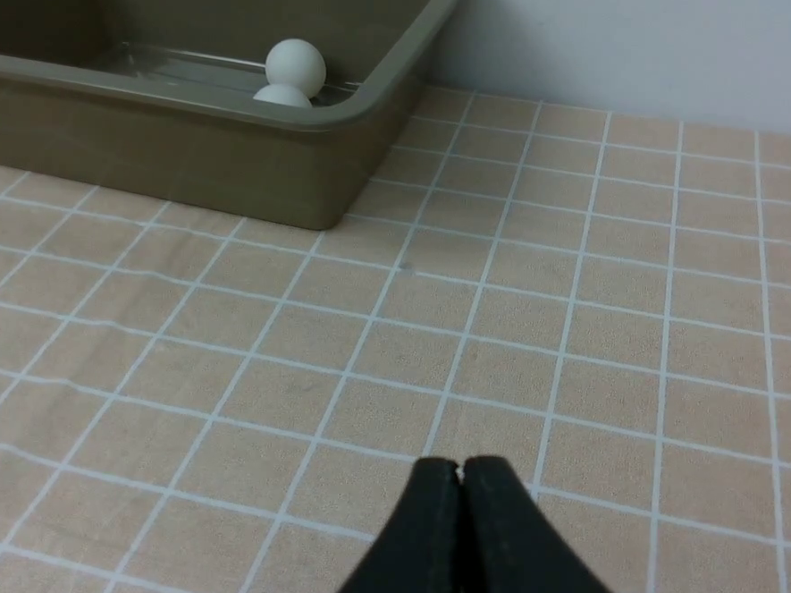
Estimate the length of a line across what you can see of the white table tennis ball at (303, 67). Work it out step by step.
Physical size ≈ 4.0 cm
Edge pixels: (267, 54), (325, 76)
Apparent size = √((325 - 267)² + (76 - 54)²) = 62 px
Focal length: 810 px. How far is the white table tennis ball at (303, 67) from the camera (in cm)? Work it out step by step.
Distance = focal length × physical size / apparent size = 810 × 4.0 / 62 = 52.3 cm
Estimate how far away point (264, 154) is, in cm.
41.5
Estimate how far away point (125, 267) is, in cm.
43.4
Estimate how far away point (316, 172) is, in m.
0.417
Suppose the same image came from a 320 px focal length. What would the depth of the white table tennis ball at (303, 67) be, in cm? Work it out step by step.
Distance = focal length × physical size / apparent size = 320 × 4.0 / 62 = 20.6 cm
